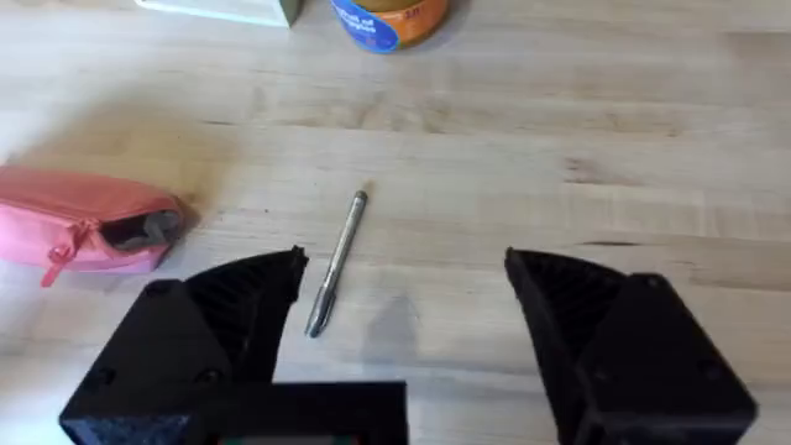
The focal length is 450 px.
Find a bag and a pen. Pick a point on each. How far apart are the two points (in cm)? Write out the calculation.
Bag: pixel (74, 229), depth: about 35.3 cm
Pen: pixel (336, 262), depth: about 41.2 cm
Difference in the image plane: about 19.9 cm
Depth difference = 41.2 - 35.3 = 5.9 cm
Total distance = sqrt(difference in the image plane^2 + depth difference^2) = sqrt(19.9^2 + 5.9^2) = 20.8 cm
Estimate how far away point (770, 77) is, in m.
0.458
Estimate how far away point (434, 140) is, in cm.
45.2
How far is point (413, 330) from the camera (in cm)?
39.9
